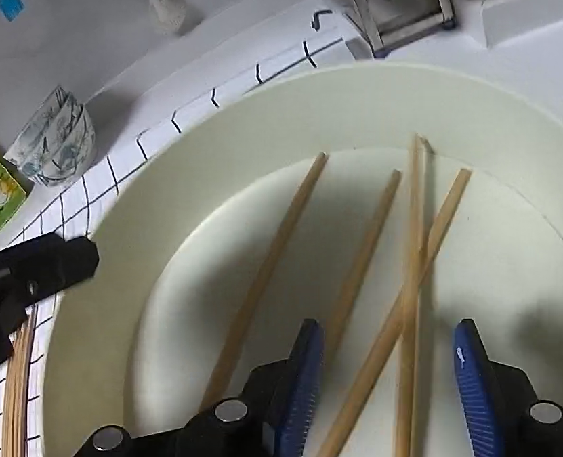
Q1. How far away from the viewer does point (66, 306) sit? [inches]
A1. 8.8

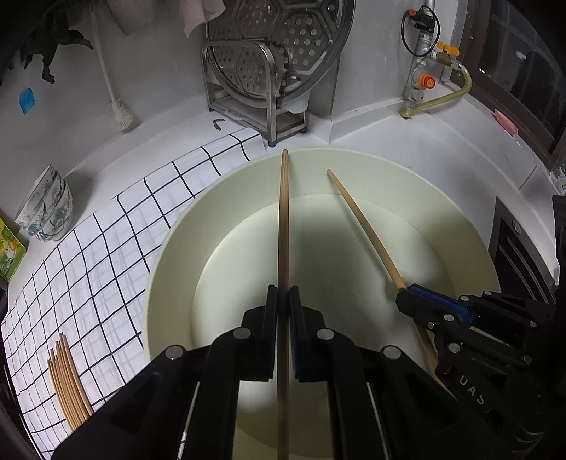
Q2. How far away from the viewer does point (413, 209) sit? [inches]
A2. 8.1

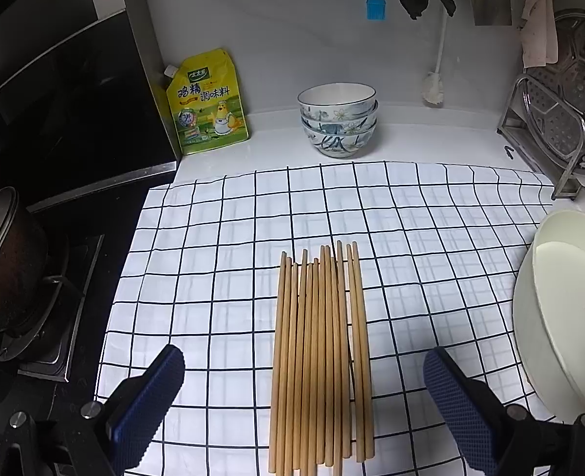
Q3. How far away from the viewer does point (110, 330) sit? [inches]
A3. 11.2

